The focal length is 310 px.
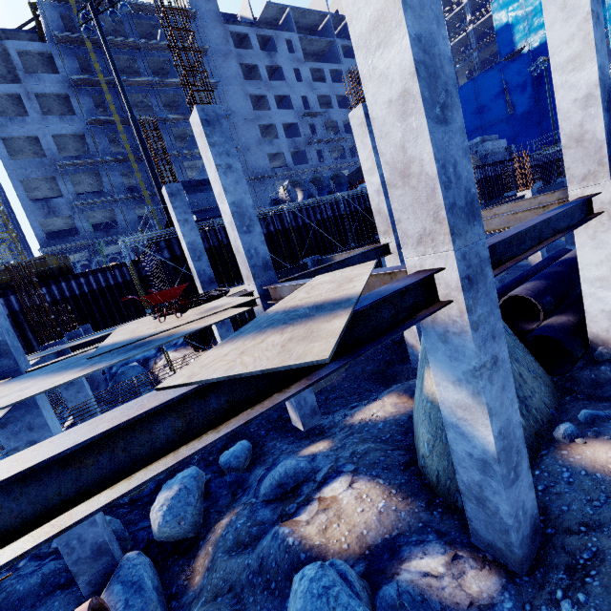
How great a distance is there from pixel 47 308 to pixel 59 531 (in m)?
10.1

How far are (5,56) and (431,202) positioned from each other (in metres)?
48.4

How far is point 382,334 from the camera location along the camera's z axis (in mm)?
2783

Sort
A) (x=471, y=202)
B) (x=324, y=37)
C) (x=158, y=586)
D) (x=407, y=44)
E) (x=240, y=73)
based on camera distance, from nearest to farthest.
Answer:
(x=407, y=44) < (x=471, y=202) < (x=158, y=586) < (x=240, y=73) < (x=324, y=37)

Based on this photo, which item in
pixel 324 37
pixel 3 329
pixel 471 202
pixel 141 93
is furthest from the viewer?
pixel 324 37

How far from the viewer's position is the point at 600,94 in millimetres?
5195

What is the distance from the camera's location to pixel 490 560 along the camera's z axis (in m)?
4.03

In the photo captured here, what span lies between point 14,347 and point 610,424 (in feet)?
32.9

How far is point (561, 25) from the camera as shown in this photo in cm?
529

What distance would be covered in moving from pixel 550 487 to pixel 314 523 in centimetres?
360

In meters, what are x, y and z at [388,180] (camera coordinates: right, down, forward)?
(0.89, -1.34, 3.29)

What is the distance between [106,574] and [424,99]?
879cm

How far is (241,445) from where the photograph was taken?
27.4 feet

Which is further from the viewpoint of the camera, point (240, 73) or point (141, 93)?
point (240, 73)

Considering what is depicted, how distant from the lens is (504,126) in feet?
164

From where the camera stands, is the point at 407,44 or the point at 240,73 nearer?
the point at 407,44

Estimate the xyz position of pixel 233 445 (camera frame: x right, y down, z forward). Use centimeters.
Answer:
(-216, 419, 915)

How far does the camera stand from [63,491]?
1.60 meters

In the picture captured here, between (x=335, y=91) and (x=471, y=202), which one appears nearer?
(x=471, y=202)

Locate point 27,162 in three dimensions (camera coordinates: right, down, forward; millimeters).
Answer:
(-27485, -14096, 30172)

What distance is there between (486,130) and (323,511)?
65030mm

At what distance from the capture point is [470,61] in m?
51.9

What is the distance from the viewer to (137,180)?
35.2 m
